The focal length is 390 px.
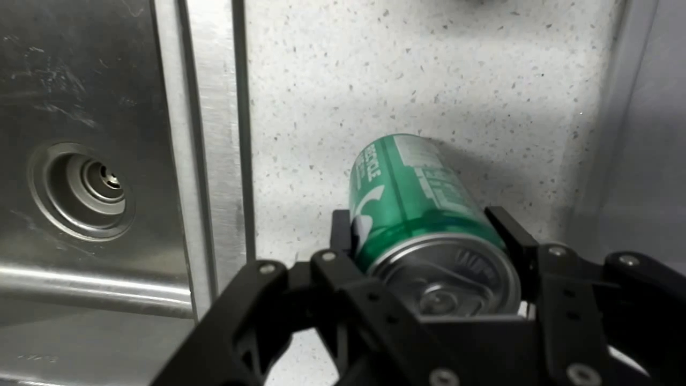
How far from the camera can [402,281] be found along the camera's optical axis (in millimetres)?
132

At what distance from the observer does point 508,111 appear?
216 millimetres

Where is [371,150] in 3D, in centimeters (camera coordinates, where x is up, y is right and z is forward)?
(1.9, 1.3, 20.0)

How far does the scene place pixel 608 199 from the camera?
23.0cm

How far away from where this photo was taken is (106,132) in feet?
1.269

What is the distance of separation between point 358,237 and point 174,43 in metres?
0.156

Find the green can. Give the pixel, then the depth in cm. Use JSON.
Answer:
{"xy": [412, 183], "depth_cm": 15.5}

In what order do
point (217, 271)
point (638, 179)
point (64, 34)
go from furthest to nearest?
point (64, 34) → point (217, 271) → point (638, 179)

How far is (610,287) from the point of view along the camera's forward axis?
0.112 m

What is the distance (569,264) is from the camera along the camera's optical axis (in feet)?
0.381

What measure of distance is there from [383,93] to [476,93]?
5.0 cm

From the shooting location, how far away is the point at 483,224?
13.5cm

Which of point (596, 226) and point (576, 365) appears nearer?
point (576, 365)

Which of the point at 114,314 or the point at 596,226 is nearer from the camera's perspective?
the point at 596,226

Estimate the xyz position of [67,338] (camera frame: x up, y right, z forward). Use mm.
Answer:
(-155, -290, 407)

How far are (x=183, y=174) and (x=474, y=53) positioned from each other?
188 millimetres

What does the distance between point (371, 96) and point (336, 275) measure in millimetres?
133

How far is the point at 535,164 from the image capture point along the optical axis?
0.228 metres
